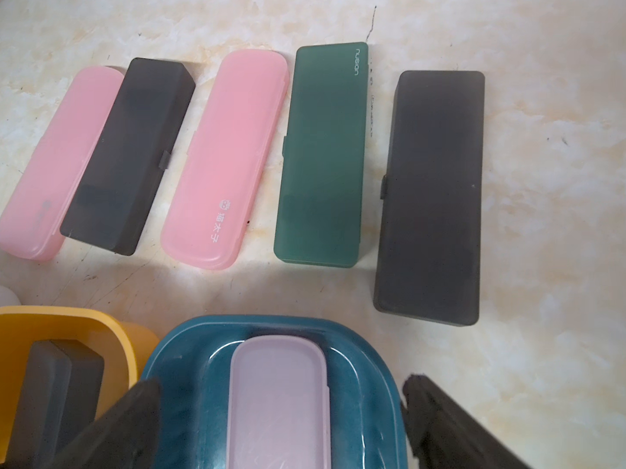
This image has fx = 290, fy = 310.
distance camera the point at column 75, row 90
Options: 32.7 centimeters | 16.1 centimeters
32.7 centimeters
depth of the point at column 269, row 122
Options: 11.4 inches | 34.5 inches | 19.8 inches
11.4 inches
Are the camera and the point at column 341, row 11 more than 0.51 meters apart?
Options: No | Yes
No
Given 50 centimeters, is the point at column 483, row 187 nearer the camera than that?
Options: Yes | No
Yes
